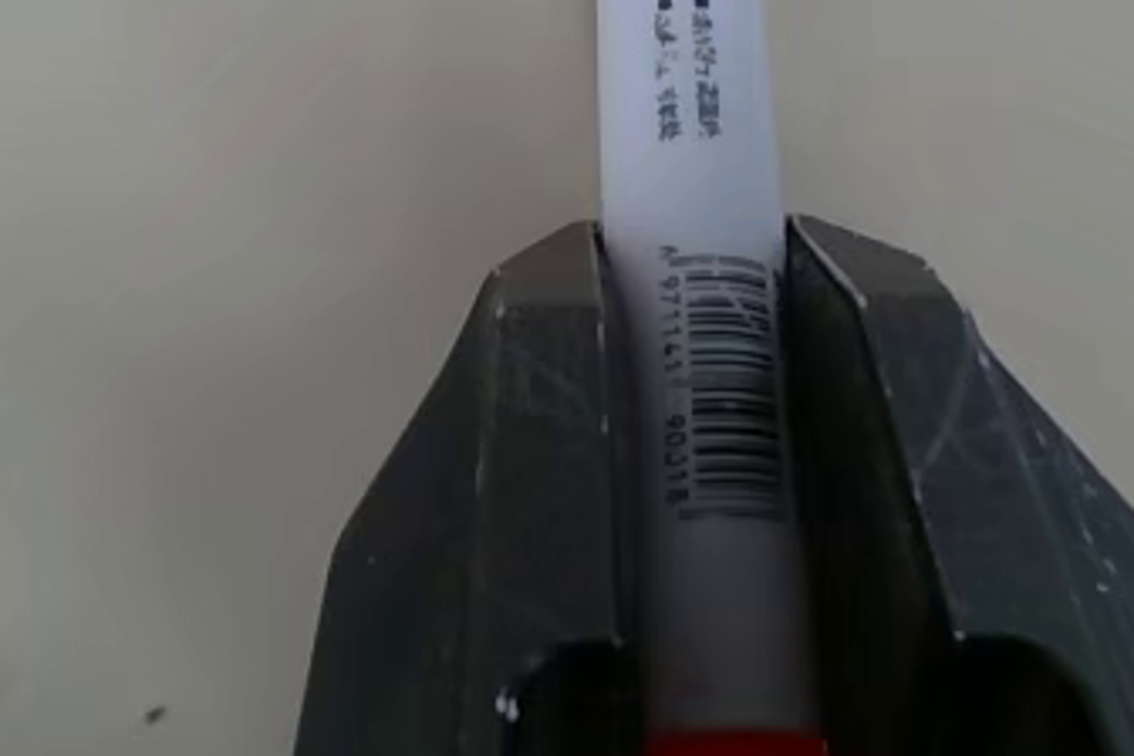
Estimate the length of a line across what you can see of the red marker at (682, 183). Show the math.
Actual size ≈ 1.3 cm
Endpoints: (602, 189), (777, 178)
Size in pixels = √((777 - 602)² + (189 - 178)²) = 175 px
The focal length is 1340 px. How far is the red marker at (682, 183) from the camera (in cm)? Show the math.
Distance = focal length · actual size / size in pixels = 1340 · 1.3 / 175 = 10.0 cm
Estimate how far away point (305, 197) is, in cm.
10.6
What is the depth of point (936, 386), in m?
0.072
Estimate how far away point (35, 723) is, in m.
0.090
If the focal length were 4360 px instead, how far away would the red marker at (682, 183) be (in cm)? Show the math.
Distance = focal length · actual size / size in pixels = 4360 · 1.3 / 175 = 32.4 cm
